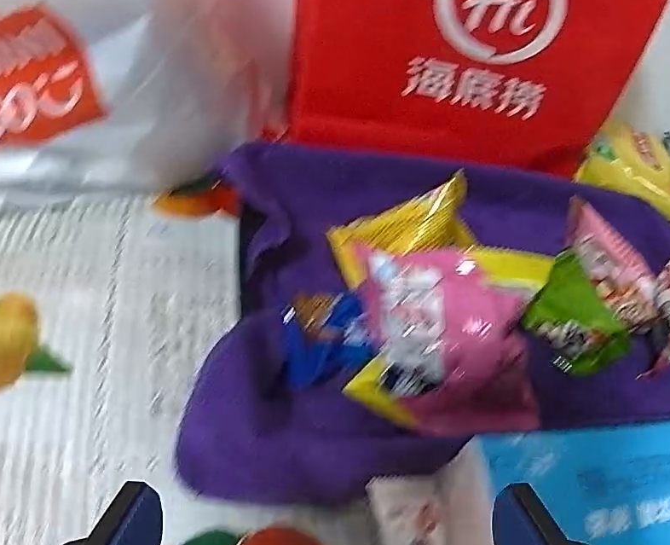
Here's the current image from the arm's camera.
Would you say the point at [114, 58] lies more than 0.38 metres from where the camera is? no
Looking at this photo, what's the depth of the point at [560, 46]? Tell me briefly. Relative to the camera, the point at [560, 46] sits at a depth of 29.9 centimetres.
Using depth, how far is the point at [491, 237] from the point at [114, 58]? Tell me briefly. The point at [491, 237] and the point at [114, 58] sit about 26.1 centimetres from each other.
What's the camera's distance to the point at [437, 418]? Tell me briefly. Measured from the camera, the point at [437, 418] is 22.9 centimetres away.
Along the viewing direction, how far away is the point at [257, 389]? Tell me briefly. From the viewpoint of this photo, the point at [257, 389] is 21.1 centimetres away.
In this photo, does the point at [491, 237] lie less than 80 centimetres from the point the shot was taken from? yes
